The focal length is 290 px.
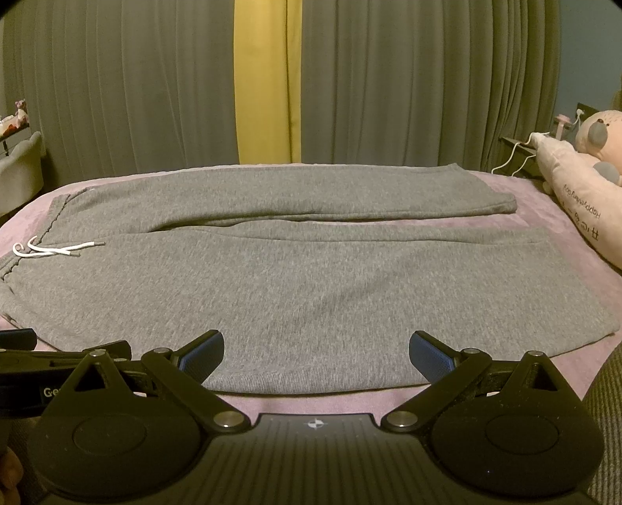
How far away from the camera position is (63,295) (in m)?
0.245

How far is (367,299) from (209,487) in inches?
9.37

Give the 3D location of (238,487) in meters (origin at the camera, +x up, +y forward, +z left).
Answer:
(-0.039, 0.036, 0.012)

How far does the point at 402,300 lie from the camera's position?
263 millimetres

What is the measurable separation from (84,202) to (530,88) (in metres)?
1.815

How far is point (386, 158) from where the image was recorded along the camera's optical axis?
1.264 m

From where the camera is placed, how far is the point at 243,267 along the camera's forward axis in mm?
305

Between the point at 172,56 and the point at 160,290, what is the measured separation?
3.871 ft

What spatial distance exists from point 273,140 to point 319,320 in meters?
1.089

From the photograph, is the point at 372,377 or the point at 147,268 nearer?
the point at 372,377

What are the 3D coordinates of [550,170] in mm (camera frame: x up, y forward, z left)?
(208, 506, -570)

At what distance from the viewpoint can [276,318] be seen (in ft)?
0.794

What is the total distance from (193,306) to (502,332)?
294 millimetres

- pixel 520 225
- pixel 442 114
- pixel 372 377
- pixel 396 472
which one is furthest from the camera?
pixel 442 114

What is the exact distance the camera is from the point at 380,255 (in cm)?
32.3

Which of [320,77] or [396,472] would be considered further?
[320,77]

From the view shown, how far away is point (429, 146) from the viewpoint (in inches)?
48.28

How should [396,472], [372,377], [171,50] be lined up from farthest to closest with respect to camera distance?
[171,50]
[372,377]
[396,472]

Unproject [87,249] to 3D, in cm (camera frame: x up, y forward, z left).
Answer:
(0.8, 33.0, 32.0)

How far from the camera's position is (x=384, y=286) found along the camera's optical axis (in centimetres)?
27.8

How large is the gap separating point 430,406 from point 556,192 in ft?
2.408

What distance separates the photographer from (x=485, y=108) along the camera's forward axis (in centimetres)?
110.3

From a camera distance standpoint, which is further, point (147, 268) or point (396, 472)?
point (147, 268)
